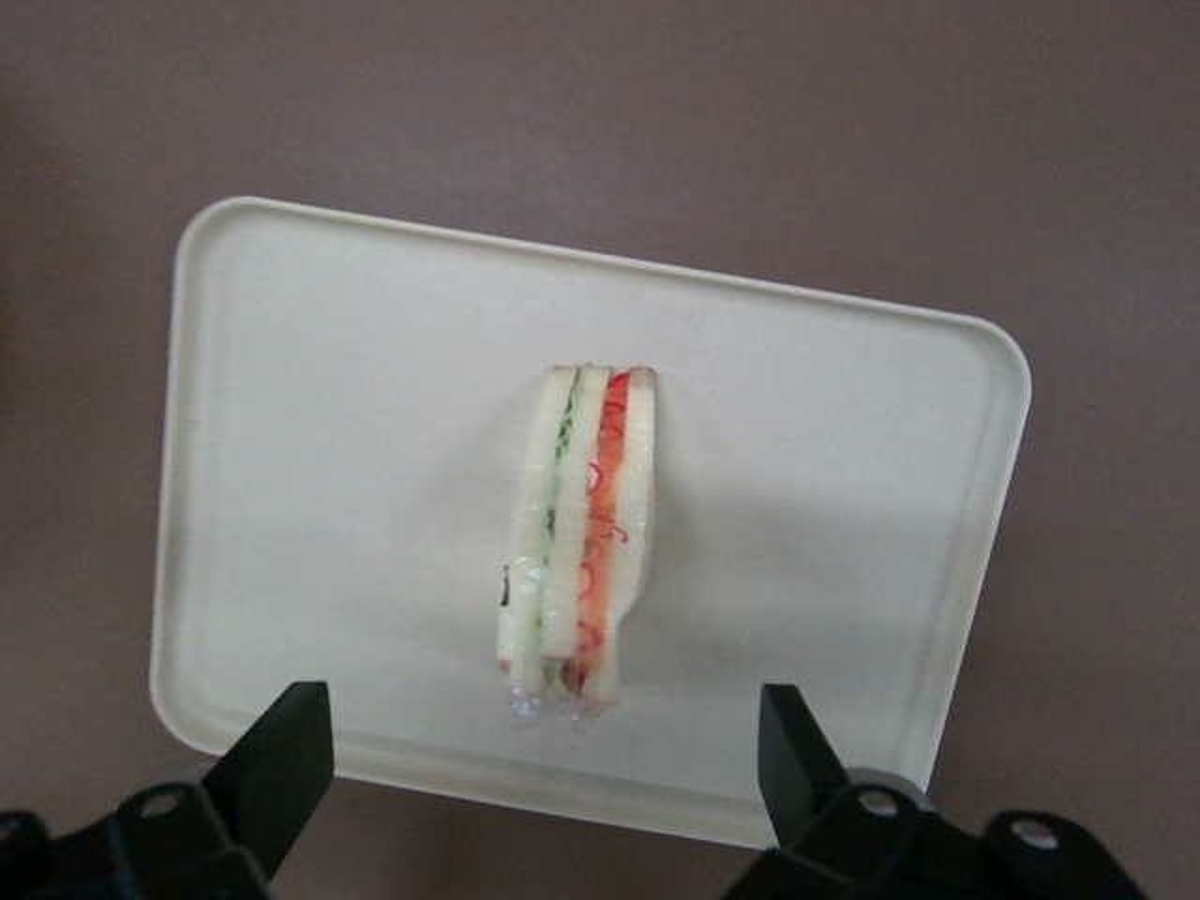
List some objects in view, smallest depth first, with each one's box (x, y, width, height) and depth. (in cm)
- wrapped sandwich: [497, 366, 157, 354]; 28.2 cm
- white tray: [150, 199, 879, 647]; 32.9 cm

